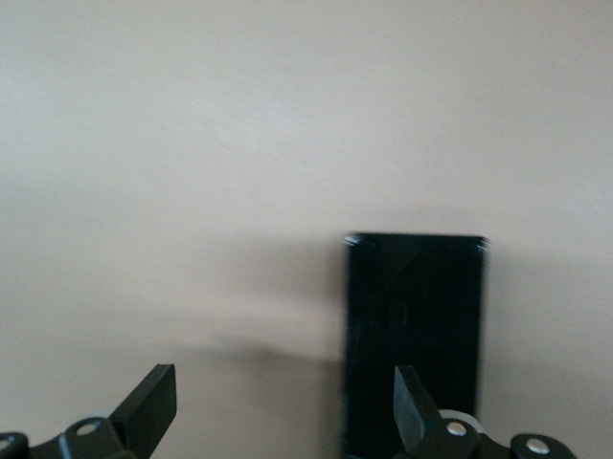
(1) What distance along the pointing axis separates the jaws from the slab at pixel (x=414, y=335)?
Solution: Approx. 0.5in.
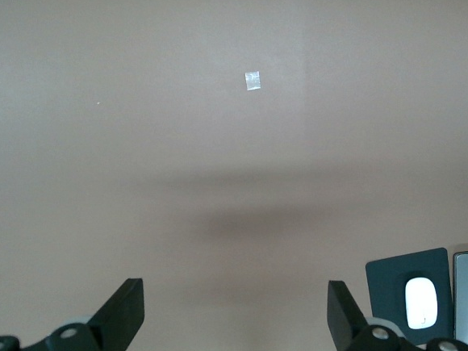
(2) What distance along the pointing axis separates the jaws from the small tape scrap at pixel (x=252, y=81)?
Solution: Approx. 15.8in.
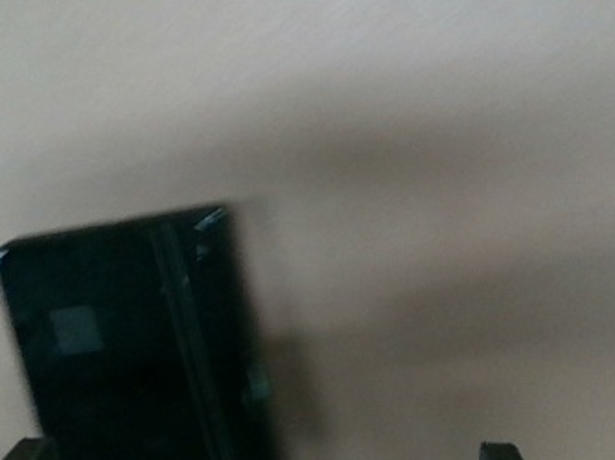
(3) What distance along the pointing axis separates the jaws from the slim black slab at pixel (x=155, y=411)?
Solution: Approx. 1.8in.
